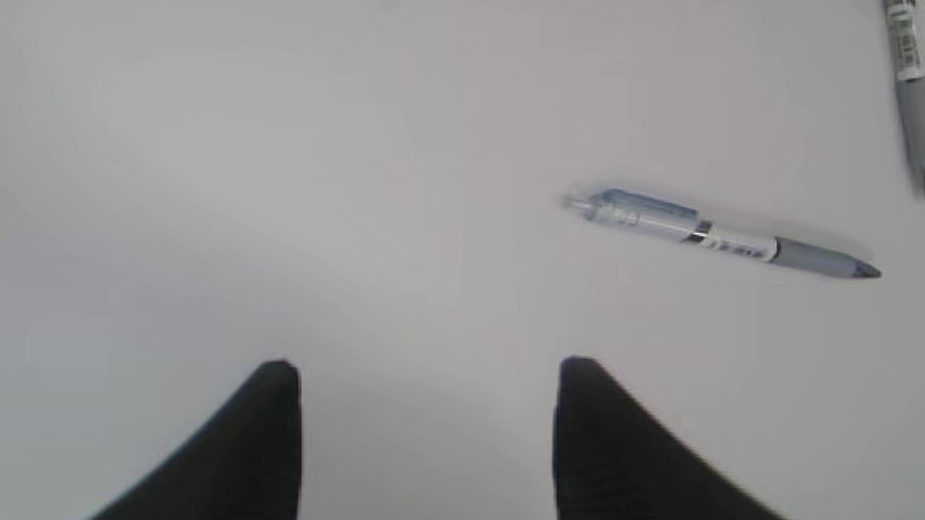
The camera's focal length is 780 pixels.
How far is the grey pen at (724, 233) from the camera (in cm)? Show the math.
True size ≈ 14.0 cm
Edges: (566, 196), (878, 270)
Size in the image = sqrt((878 - 566)^2 + (270 - 196)^2) = 321 px
Depth = focal length * true size / size in the image = 780 * 14.0 / 321 = 34.0 cm
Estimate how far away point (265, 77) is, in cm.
28.8
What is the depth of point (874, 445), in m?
0.338
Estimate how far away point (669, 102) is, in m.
0.323
